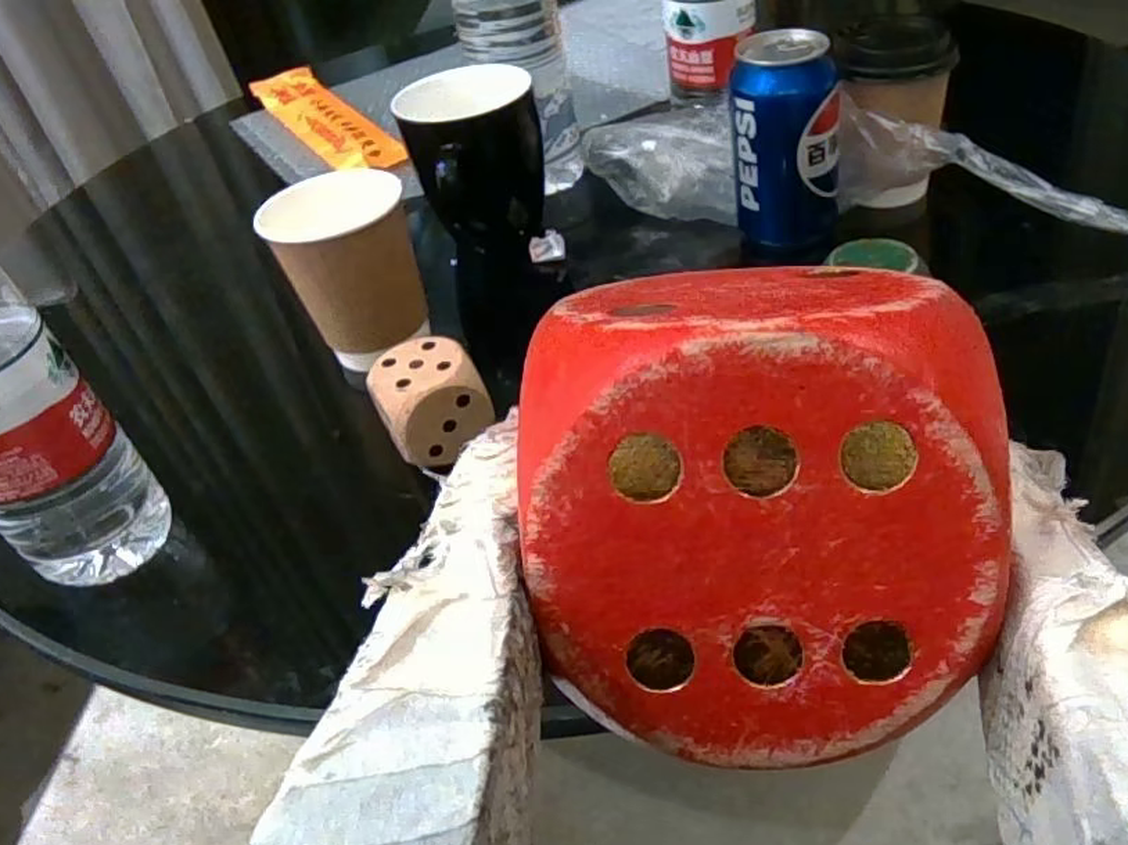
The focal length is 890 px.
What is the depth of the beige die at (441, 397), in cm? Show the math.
Actual span ≈ 5.3 cm
Edge pixels: (385, 426), (482, 378)
Span in the image = √((482 − 385)² + (426 − 378)²) = 108 px
Distance from the camera = focal length × actual span ÷ span in the image = 890 × 5.3 ÷ 108 = 43.7 cm
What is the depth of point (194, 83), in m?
1.535
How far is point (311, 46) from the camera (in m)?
1.696
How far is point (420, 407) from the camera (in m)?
0.436
